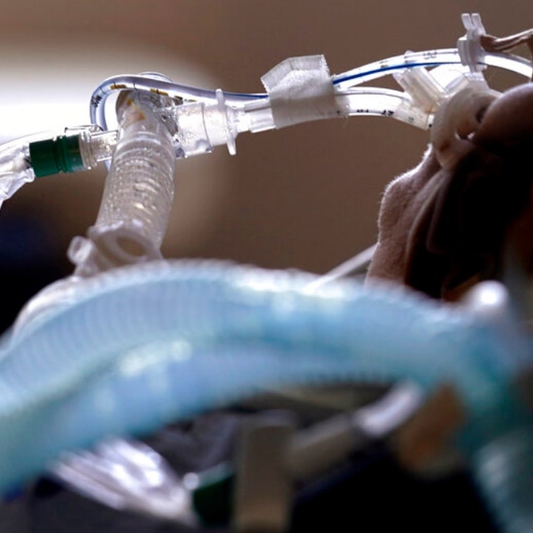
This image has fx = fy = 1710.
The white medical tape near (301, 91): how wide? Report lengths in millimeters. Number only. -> 24
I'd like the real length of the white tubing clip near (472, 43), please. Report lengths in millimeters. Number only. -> 20
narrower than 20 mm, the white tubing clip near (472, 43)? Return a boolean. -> True
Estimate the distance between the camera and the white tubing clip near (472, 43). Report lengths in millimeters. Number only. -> 584
